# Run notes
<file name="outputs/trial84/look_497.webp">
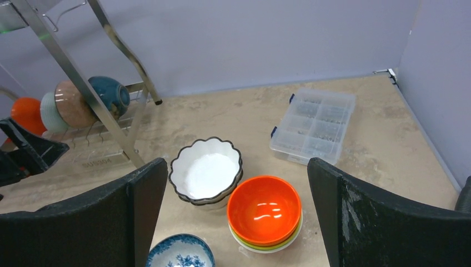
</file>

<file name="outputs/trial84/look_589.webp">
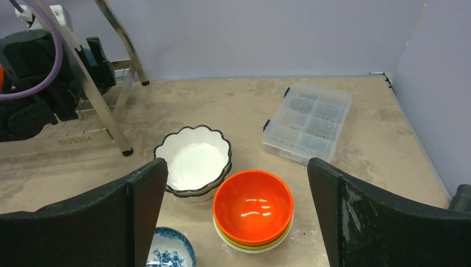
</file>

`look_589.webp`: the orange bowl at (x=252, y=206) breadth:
0.110 m
